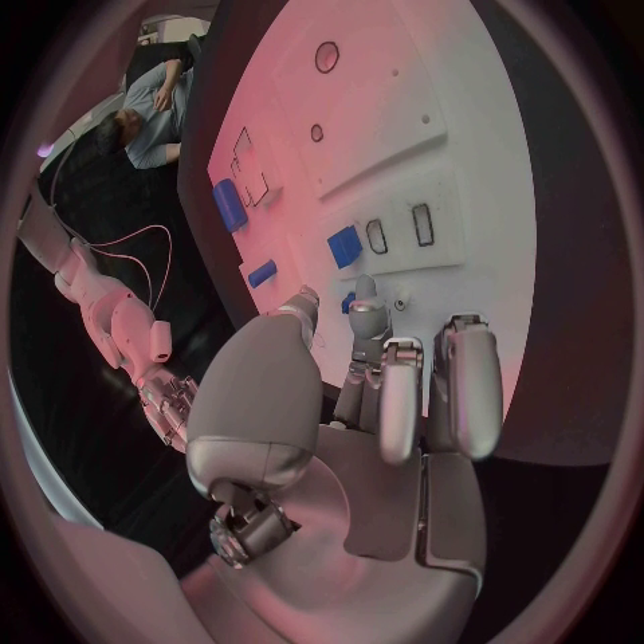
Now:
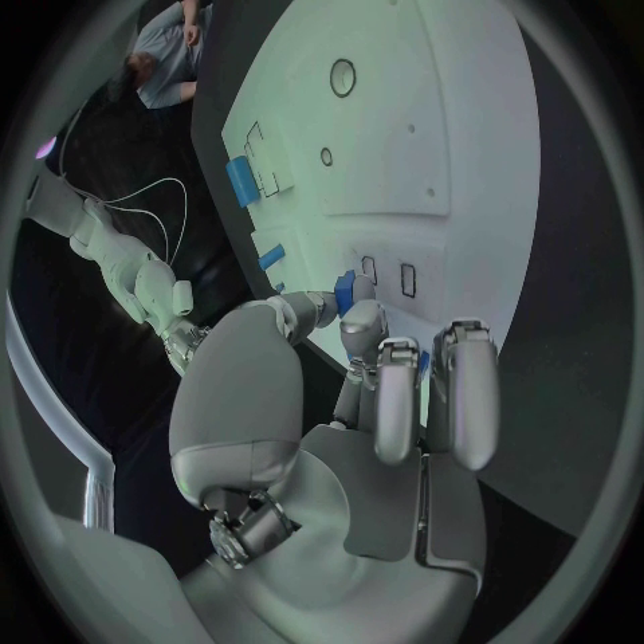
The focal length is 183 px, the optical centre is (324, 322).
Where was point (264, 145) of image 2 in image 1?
[252, 151]
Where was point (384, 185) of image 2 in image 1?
[379, 132]
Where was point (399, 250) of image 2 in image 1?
[406, 193]
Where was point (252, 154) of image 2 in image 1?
[239, 169]
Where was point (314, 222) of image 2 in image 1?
[307, 215]
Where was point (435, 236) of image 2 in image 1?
[440, 164]
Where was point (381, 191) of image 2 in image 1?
[377, 139]
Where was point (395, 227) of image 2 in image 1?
[397, 174]
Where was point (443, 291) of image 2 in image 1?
[462, 222]
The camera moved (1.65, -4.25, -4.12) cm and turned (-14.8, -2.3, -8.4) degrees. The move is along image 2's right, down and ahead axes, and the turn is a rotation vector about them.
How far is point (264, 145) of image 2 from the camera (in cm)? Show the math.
In image 1: (252, 151)
Lens distortion: too large to triangulate
Depth ≈ 15.0 cm
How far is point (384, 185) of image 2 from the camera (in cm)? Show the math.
In image 1: (379, 132)
Lens distortion: too large to triangulate
Depth ≈ 10.5 cm
